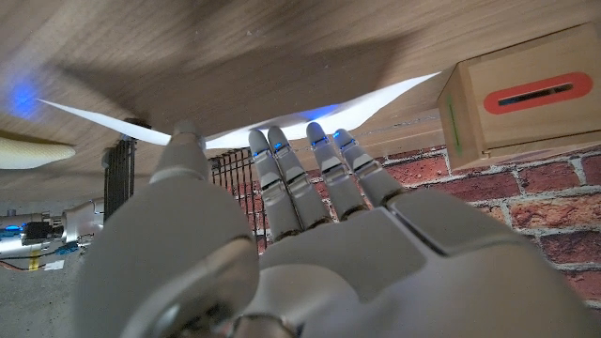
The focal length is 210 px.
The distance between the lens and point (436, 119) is 36 cm.
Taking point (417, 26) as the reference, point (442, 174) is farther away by 41 cm.
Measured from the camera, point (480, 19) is 15 cm away.
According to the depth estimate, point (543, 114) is 17 cm from the camera.
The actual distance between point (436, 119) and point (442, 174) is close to 27 cm.
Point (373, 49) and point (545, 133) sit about 16 cm from each other.
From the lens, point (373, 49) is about 17 cm away.
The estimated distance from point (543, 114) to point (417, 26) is 13 cm.
